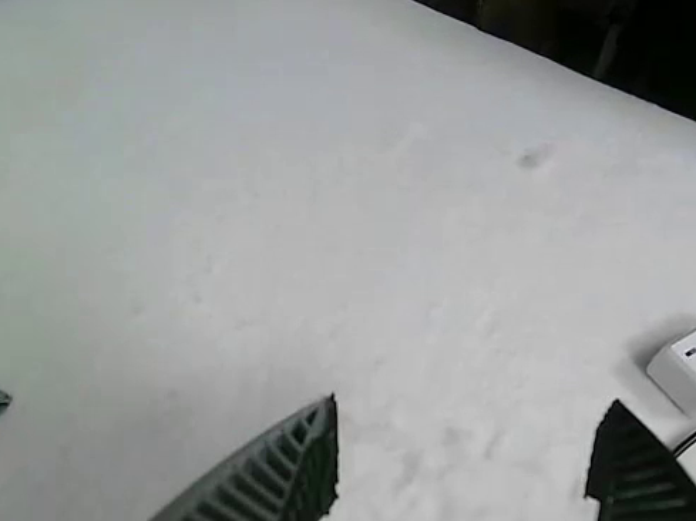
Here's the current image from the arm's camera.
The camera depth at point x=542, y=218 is 339 mm.
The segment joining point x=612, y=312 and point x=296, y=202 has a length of 163 mm.
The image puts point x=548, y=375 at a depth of 272 mm.
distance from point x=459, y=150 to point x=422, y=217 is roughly 64 mm
